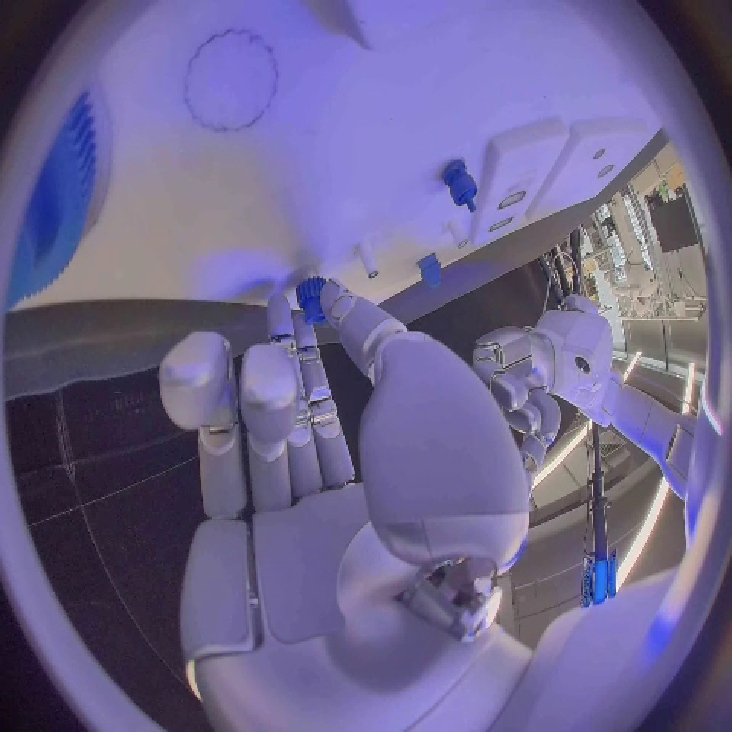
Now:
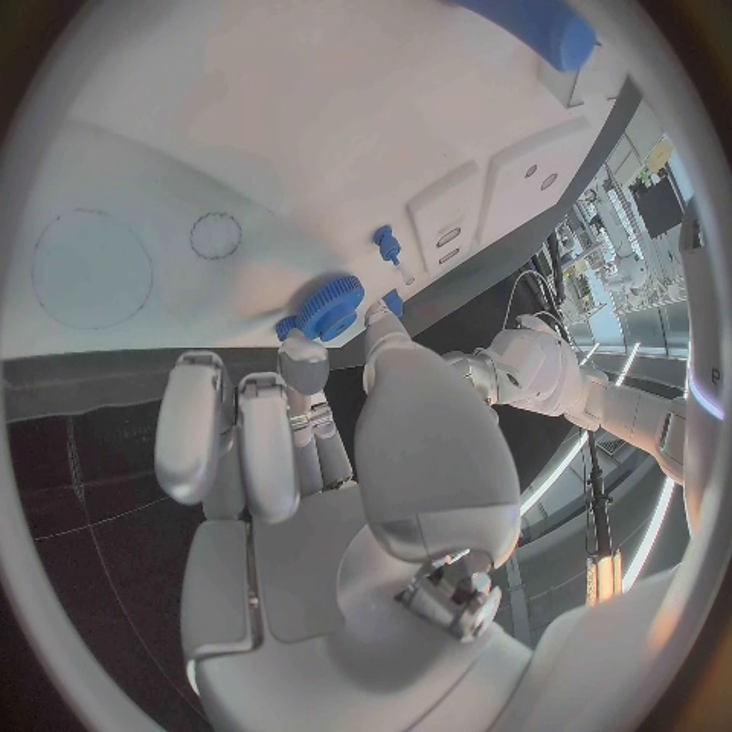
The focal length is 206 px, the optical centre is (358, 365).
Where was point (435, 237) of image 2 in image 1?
[502, 194]
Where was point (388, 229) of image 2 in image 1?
[462, 165]
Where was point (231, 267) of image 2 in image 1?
[245, 156]
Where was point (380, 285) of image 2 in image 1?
[422, 245]
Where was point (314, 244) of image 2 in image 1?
[377, 153]
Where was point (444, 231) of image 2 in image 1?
[512, 190]
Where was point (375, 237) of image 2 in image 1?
[447, 172]
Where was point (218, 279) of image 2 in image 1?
[222, 178]
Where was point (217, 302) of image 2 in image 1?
[215, 224]
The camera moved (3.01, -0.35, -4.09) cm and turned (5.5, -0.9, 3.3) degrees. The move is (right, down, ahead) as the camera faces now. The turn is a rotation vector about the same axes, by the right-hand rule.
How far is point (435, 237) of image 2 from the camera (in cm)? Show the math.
Match in image 1: (502, 194)
Lens distortion: too large to triangulate
Depth by eye ≈ 14.7 cm
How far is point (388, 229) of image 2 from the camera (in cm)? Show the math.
Match in image 1: (462, 165)
Lens distortion: too large to triangulate
Depth by eye ≈ 12.5 cm
